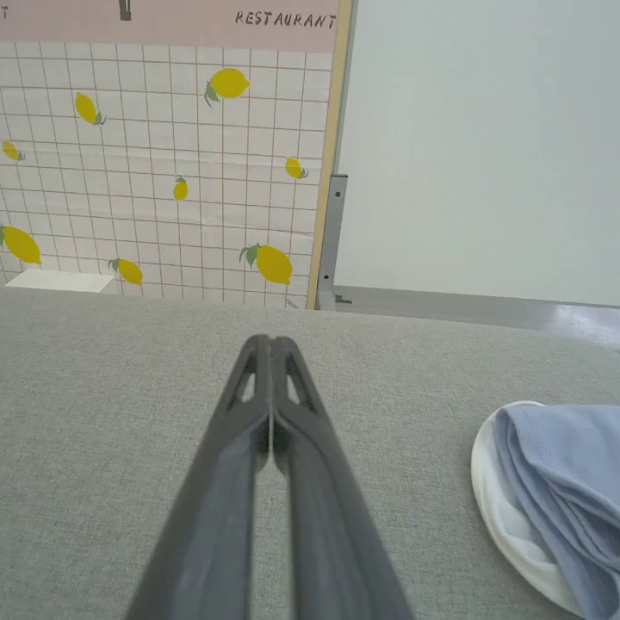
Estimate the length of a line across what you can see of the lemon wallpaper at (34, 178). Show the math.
Physical size ≈ 48.0 cm
Endpoints: (33, 42), (35, 267)
Size in the image = sqrt((35 - 33)^2 + (267 - 42)^2) = 225 px
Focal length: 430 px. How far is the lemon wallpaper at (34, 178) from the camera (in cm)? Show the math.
Depth = focal length * physical size / size in the image = 430 * 48.0 / 225 = 91.7 cm
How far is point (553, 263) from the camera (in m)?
1.078
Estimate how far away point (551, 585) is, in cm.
19.6
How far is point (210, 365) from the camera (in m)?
0.347
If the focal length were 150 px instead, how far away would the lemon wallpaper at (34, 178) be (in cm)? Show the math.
Depth = focal length * physical size / size in the image = 150 * 48.0 / 225 = 32.0 cm
